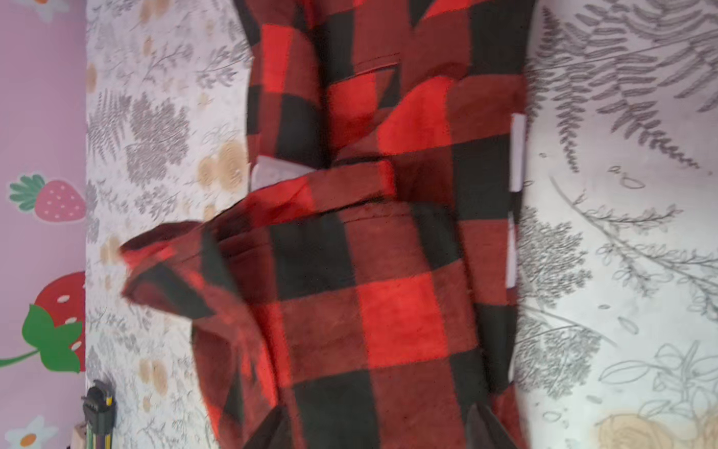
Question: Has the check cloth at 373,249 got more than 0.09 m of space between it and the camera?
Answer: yes

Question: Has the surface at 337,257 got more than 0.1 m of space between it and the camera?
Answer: yes

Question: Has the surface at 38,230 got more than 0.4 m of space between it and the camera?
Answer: yes

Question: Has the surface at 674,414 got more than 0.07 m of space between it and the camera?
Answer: yes

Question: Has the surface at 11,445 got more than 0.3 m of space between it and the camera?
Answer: yes

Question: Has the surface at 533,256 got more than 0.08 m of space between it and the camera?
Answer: yes

